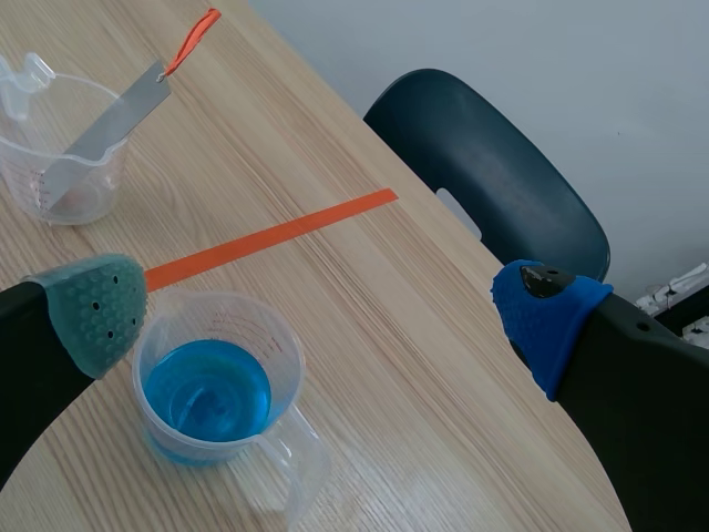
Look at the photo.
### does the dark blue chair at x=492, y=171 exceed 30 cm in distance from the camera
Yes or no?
Yes

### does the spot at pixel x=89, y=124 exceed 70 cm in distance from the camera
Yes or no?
No

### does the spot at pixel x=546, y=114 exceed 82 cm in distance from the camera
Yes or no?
Yes

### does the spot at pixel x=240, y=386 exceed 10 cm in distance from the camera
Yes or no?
Yes

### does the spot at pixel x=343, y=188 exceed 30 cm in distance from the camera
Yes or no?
Yes

